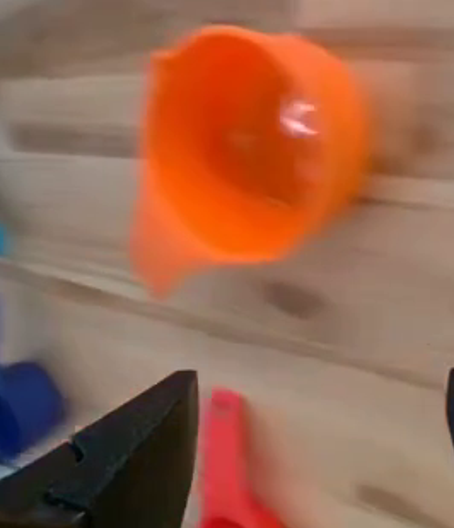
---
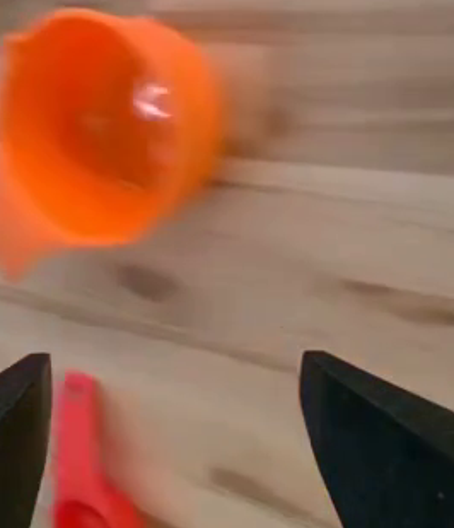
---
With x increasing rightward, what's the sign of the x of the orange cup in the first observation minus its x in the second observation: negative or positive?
positive

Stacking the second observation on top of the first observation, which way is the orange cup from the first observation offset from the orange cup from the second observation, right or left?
right

